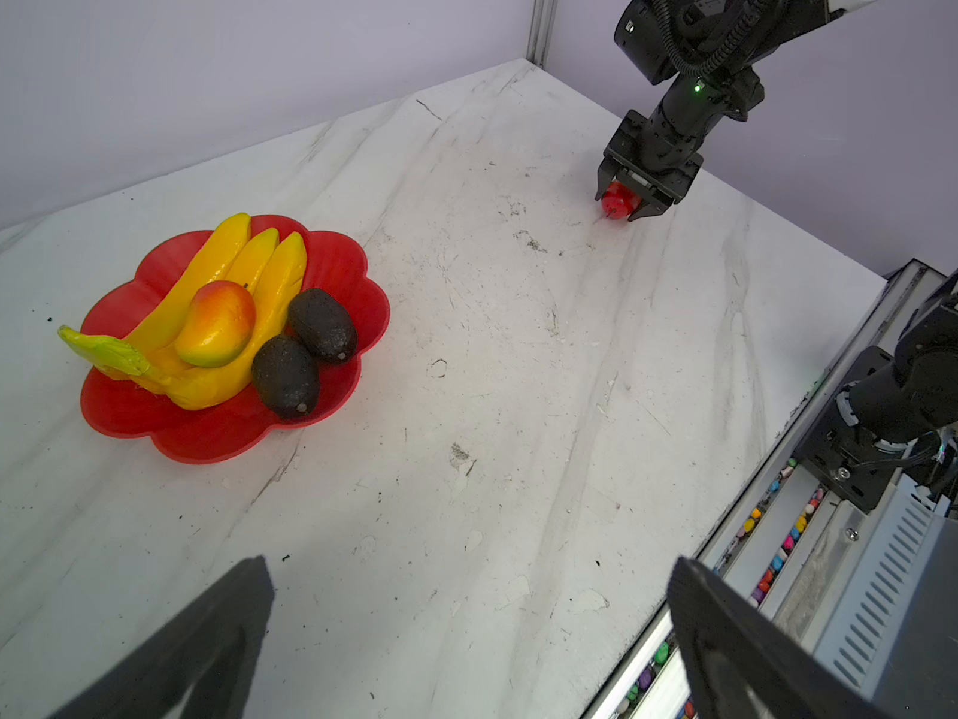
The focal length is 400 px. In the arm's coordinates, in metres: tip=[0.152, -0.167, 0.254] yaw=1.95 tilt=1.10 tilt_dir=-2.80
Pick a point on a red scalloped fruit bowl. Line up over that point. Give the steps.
Red scalloped fruit bowl: pixel (209, 435)
Spot straight below the gripper: (447, 644)
Offset right in the picture ≈ -0.196 m
Offset up in the picture ≈ 0.131 m
Picture right, in the arm's axes = (cos(yaw), sin(yaw)) = (cos(1.95), sin(1.95)) = (-0.370, 0.929)
Picture up, in the arm's axes = (-sin(yaw), cos(yaw)) = (-0.929, -0.370)
Move = offset right × picture right + offset up × picture up = -0.196 × (-0.370, 0.929) + 0.131 × (-0.929, -0.370) = (-0.049, -0.231) m
Target = tip + move = (0.152, -0.167) + (-0.049, -0.231) = (0.103, -0.398) m
Length of the move = √((-0.049)² + (-0.231)²) = 0.236 m
Lined up before the move (within 0.02 m)? 0.236 ≥ 0.02, so no
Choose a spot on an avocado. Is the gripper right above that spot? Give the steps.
Avocado: pixel (317, 316)
Spot straight below the gripper: (447, 644)
Offset right in the picture ≈ -0.123 m
Offset up in the picture ≈ 0.226 m
Picture right, in the arm's axes = (cos(yaw), sin(yaw)) = (cos(1.95), sin(1.95)) = (-0.370, 0.929)
Picture up, in the arm's axes = (-sin(yaw), cos(yaw)) = (-0.929, -0.370)
Move = offset right × picture right + offset up × picture up = -0.123 × (-0.370, 0.929) + 0.226 × (-0.929, -0.370) = (-0.164, -0.198) m
Target = tip + move = (0.152, -0.167) + (-0.164, -0.198) = (-0.012, -0.365) m
Length of the move = √((-0.164)² + (-0.198)²) = 0.257 m
Lined up (within 0.02 m)? 0.257 ≥ 0.02, so no
